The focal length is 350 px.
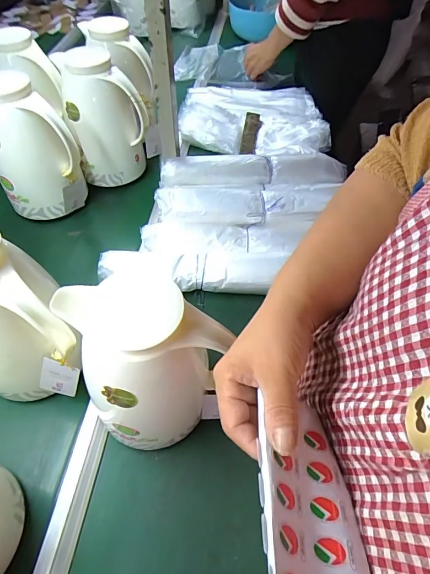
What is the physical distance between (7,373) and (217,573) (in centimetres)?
36.2

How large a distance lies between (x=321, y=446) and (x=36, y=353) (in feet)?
1.22

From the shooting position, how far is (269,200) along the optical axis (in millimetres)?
674

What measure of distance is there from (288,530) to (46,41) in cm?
175.5

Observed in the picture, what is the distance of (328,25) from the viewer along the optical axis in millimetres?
961

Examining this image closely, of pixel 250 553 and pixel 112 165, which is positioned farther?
pixel 112 165

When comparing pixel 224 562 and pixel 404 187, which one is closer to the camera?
pixel 404 187

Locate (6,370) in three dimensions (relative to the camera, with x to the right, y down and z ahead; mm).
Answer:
(-277, 110, 469)

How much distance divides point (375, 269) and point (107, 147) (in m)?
0.68

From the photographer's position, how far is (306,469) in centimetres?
24.1

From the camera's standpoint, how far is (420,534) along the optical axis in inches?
7.31

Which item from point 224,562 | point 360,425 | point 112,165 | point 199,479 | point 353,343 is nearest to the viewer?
point 360,425

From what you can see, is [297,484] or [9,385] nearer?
[297,484]

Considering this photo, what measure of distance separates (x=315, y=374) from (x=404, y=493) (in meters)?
0.13

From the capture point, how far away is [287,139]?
90.0 centimetres

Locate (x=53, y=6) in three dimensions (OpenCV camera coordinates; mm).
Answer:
(-710, -1228, 1550)

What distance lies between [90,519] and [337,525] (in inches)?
14.01

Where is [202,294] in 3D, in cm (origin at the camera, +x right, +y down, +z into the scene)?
(-2.3, 1.4, 65.2)

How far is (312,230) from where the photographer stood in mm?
318

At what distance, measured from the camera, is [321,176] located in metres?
0.80

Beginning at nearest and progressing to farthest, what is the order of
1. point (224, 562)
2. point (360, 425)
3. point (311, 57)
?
point (360, 425), point (224, 562), point (311, 57)

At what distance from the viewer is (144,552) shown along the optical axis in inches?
16.78

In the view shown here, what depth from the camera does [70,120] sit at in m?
0.72
